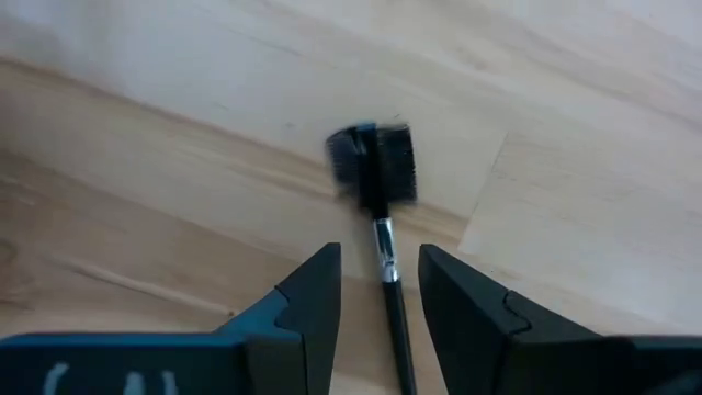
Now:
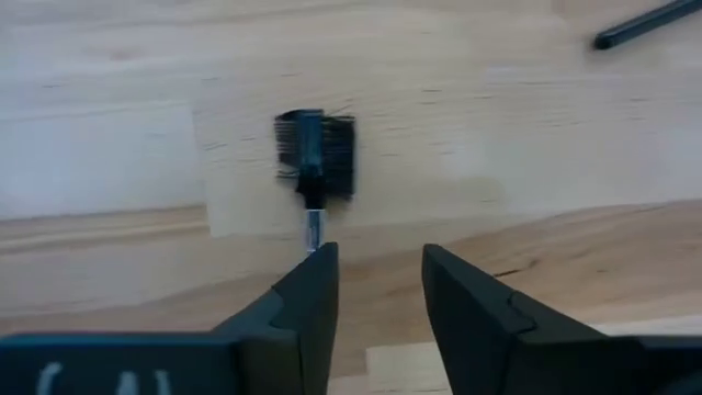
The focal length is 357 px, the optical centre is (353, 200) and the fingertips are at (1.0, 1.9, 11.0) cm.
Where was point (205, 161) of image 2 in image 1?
[489, 187]
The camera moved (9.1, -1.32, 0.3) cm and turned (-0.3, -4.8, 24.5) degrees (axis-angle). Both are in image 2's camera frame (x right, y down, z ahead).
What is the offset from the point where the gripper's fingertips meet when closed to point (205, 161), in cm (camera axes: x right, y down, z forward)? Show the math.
Same point in image 1: (489, 187)
Lens distortion: small
Corrected for the turn = (489, 187) rotated by (0.3, 4.8, -24.5) degrees = (505, 121)
Shift in x = 505 - 205 = 300 px
Pixels from centre = 505 - 353 = 152 px
Depth = (focal length · move right - pixels from centre · move ahead) / shift = (357 · 9.1 - 152 · 0.3) / 300 = (3248.7 - 45.6) / 300 = 3203.1 / 300 = 10.7 cm
Right of the camera = (x - centre x) · depth / focal length = (205 - 353) · 10.7 / 357 = -4.4 cm
Down from the camera = (y - centre y) · depth / focal length = (161 - 200) · 10.7 / 357 = -1.2 cm
From the fingertips = (right, down, depth) - fingertips = (-4.4, -1.2, 10.7) - (1.0, 1.9, 11.0) = (-5.4, -3.1, -0.3) cm
If I closed now, would that point be between the fingertips? no
